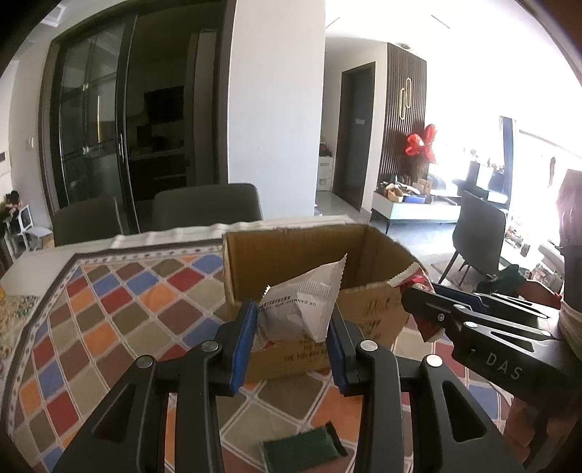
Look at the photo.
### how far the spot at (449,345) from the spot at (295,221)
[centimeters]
Approximately 57.1 centimetres.

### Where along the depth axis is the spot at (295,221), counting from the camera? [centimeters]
It's roughly 72.9 centimetres from the lens.

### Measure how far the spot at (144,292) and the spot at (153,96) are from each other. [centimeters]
Roughly 338.8 centimetres.

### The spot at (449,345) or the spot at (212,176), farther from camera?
The spot at (212,176) lies farther out.

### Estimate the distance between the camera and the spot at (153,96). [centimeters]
About 225.4 centimetres from the camera.

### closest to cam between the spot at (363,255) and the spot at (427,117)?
Should be the spot at (363,255).

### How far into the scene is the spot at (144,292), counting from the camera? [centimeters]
I'd say 39.0 centimetres.

